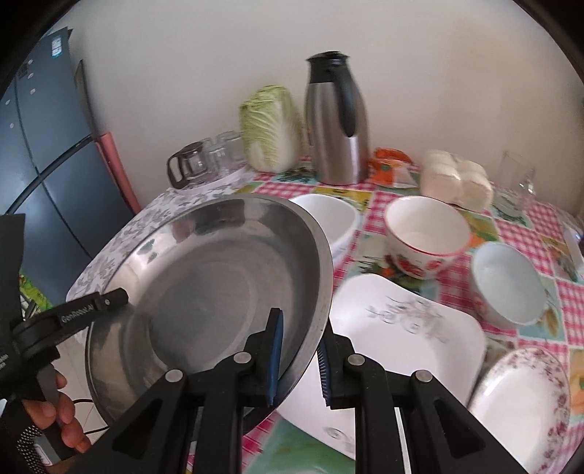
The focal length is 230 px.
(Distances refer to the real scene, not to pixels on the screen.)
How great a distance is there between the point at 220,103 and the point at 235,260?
691 mm

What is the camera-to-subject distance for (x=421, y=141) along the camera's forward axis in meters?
0.445

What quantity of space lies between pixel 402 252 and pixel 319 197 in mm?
136

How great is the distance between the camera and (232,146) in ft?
1.770

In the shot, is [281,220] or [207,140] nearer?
[281,220]

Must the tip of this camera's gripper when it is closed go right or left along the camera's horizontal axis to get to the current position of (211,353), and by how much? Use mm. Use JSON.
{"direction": "left", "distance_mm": 56}

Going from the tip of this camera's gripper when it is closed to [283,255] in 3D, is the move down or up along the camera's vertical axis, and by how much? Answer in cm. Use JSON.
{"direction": "up", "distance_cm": 3.7}

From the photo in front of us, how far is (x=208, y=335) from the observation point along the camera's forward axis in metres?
0.138

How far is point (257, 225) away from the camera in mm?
188

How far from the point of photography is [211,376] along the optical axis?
6.3 centimetres

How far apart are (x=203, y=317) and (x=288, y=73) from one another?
621 millimetres

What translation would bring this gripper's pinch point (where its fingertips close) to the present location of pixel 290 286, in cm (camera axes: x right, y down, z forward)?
(-0.5, -1.8, 1.6)

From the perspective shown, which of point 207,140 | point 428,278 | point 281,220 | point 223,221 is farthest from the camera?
point 207,140

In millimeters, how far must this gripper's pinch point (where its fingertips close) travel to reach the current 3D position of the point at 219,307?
60

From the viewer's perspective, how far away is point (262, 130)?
0.416 m

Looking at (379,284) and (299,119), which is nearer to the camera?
(379,284)

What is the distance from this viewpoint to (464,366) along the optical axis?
14.3cm

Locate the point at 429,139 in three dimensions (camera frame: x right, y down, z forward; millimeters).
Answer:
(331, -293, 429)

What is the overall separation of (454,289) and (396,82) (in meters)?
0.476

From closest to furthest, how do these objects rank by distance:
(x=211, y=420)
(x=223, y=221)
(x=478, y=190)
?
(x=211, y=420), (x=223, y=221), (x=478, y=190)

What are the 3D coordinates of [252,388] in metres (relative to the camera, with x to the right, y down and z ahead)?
(-0.014, 0.044, 0.064)

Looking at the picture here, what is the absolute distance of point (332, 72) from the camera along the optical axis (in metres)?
0.264

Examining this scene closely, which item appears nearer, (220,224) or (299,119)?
(220,224)

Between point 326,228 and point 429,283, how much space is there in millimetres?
158

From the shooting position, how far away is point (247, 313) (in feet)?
0.469

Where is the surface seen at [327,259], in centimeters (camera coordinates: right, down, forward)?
(1.7, 0.1, 12.4)

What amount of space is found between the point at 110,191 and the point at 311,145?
4.457 ft
